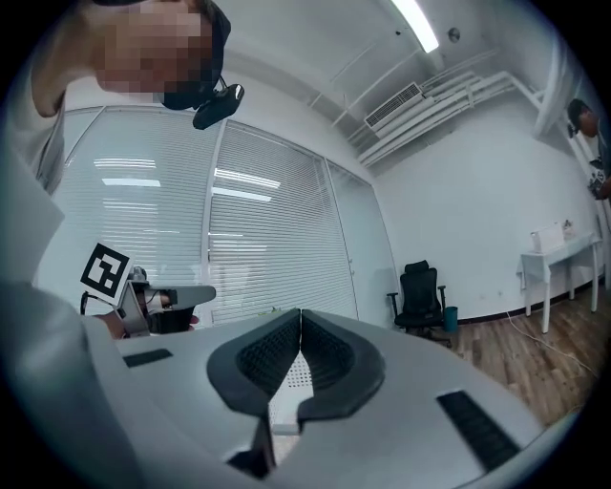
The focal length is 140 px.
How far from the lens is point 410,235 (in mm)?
1896

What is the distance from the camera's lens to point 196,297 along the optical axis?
17.5cm

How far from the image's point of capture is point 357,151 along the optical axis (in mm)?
2330

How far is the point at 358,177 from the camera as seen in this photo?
194.6 centimetres

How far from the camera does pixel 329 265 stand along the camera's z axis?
110.9 cm

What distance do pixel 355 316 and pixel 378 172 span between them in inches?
97.16

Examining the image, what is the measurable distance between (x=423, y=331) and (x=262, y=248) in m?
2.228

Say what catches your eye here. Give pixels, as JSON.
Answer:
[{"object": "basket", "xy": [291, 382]}]

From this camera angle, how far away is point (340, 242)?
50.07 inches

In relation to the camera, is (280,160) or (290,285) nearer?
(290,285)

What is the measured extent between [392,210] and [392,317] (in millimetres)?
1620

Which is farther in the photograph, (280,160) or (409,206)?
(409,206)

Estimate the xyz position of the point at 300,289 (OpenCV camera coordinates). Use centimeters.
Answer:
(-3.6, 30.5, 89.8)

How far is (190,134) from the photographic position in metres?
0.708

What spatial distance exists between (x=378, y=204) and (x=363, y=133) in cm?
128.7

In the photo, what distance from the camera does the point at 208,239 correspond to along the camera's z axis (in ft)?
2.154

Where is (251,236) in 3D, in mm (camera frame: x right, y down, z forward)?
(-315, -34, 809)

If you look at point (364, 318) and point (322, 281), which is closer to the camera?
point (322, 281)
